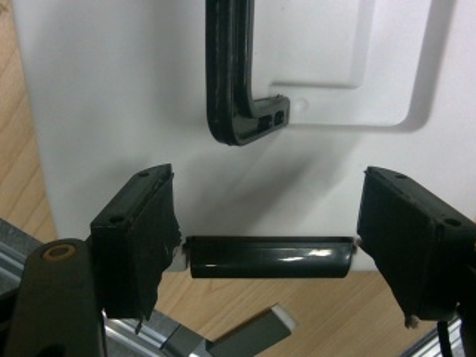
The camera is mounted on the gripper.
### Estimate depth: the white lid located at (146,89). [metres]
0.110 m

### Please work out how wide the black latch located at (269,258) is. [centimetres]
1.7 cm

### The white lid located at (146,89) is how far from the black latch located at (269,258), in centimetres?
7.9 cm

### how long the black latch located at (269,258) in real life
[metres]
0.067 m

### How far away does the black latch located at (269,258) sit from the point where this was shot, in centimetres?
13.0 cm

